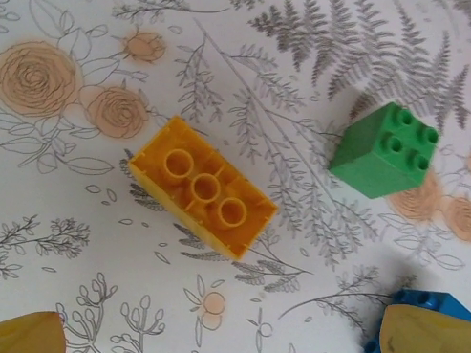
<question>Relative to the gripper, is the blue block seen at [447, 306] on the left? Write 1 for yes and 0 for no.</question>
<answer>0</answer>
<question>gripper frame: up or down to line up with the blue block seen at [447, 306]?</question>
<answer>down</answer>
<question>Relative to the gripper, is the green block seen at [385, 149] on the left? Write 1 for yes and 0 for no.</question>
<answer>0</answer>
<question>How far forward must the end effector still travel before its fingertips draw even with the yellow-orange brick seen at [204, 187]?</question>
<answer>8.5 centimeters</answer>
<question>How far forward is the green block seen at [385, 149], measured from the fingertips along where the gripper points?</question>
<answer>9.5 centimeters</answer>
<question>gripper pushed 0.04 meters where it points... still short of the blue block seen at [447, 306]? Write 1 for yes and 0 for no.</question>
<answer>1</answer>
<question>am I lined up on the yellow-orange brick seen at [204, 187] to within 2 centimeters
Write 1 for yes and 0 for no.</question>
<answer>1</answer>
